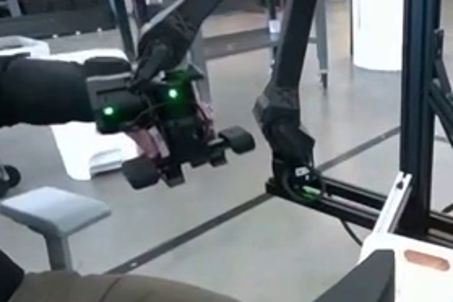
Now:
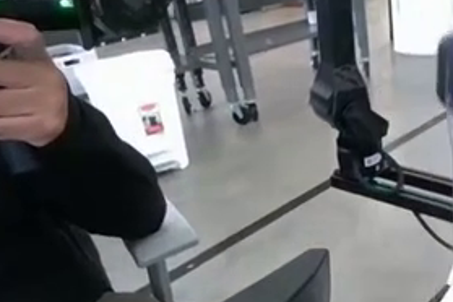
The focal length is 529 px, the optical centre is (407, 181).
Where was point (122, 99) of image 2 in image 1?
hidden
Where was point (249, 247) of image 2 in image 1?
[194, 248]
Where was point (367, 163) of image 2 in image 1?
[298, 173]
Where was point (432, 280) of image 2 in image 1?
hidden
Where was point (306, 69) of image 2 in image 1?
[263, 76]
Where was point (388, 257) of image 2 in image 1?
[330, 263]
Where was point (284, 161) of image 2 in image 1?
[236, 166]
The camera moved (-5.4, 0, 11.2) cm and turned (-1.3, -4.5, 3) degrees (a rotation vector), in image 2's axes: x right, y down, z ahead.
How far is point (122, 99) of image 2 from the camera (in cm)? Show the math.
In image 1: hidden, so can't triangulate
Depth by eye ≈ 254.5 cm
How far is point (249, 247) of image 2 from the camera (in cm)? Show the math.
In image 1: (194, 248)
Lens distortion: small
Without the rotation = (194, 248) rotated by (1.3, 4.5, -3) degrees = (245, 244)
Shift in x = 245 − 249 = -4 px, too small to triangulate
Depth by eye ≈ 215.5 cm
